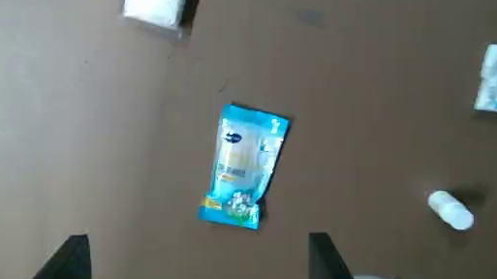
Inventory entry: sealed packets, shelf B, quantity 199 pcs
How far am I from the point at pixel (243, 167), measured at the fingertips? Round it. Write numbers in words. Thirty-eight centimetres
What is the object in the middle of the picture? It is a blue packet with printing on it.
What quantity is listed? 199 pcs
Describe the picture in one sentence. A blue printed packet lies on a brown surface, with a small white cylinder and other partly visible items around it and dark gripper tips at the bottom edge.
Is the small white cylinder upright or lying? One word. Lying
